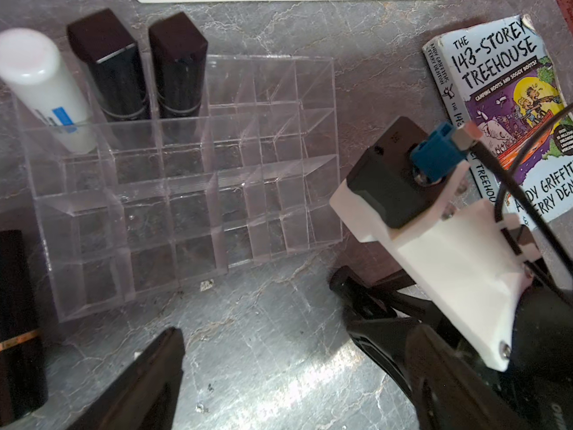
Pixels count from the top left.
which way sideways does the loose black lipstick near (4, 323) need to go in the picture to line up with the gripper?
Right

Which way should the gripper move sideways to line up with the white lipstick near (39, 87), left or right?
Left

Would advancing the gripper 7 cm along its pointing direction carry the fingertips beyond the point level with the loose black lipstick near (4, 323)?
Yes

